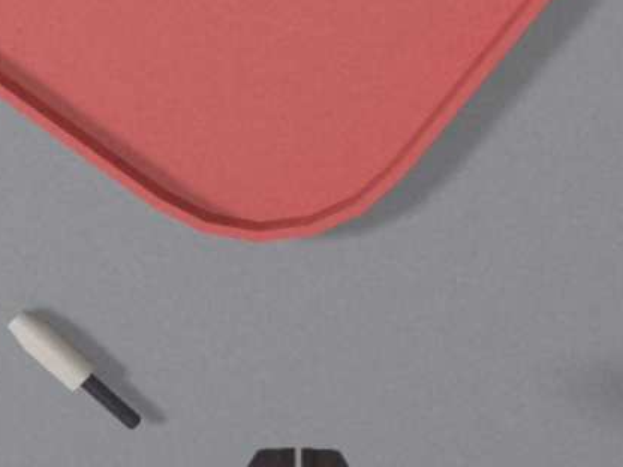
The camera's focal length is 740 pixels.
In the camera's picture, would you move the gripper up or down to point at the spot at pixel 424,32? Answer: Up
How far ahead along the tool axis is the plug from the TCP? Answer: Around 5.3 cm
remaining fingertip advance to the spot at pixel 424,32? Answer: Around 6.0 cm
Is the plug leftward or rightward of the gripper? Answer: Left
